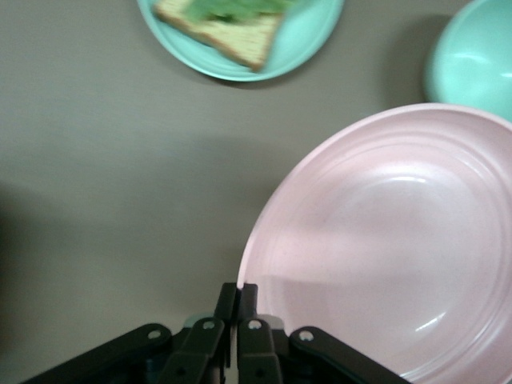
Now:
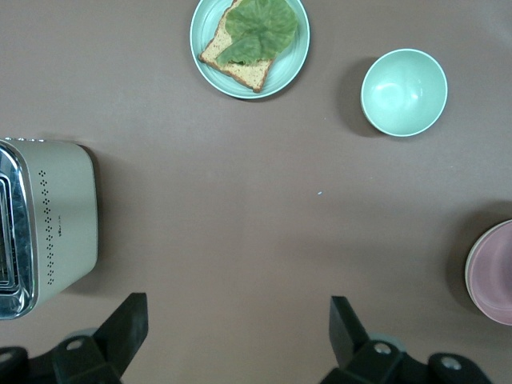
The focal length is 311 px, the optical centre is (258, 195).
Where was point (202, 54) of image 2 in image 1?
[160, 5]
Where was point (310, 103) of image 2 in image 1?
[342, 90]
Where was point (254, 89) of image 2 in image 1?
[252, 65]
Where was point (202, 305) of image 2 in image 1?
out of view
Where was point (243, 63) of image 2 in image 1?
[232, 19]
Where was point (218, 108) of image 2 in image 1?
[191, 100]
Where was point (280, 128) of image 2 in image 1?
[294, 131]
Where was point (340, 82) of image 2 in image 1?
[388, 57]
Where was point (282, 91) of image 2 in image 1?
[296, 71]
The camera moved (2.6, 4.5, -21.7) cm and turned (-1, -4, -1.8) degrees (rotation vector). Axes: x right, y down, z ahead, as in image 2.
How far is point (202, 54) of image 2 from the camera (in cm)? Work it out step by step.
Match in image 1: (160, 5)
Lens distortion: small
Corrected for the turn = (160, 5) rotated by (1, 4, 1.8) degrees = (188, -2)
Parallax in y = -2 - 54 = -56 px
Pixels from centre = -2 - 195 = -197 px
Depth = (focal length × move down - pixels from centre × move ahead) / parallax = (311 × 4.5 - (-197) × (-21.7)) / (-56) = (1399.5 - 4274.9) / (-56) = -2875.4 / (-56) = 51.3 cm
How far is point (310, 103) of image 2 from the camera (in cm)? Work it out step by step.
Match in image 1: (342, 90)
Lens distortion: small
Corrected for the turn = (342, 90) rotated by (1, 4, 1.8) degrees = (370, 85)
Parallax in x = 370 - 310 = 60 px
Pixels from centre = 370 - 258 = 112 px
Depth = (focal length × move right - pixels from centre × move ahead) / parallax = (311 × 2.6 - 112 × (-21.7)) / 60 = (808.6 - (-2430.4)) / 60 = 3239 / 60 = 54.0 cm
